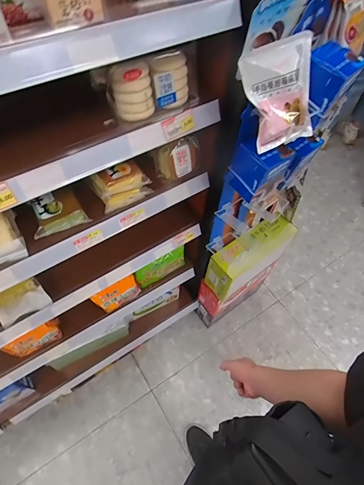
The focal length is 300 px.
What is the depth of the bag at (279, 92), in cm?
51.9
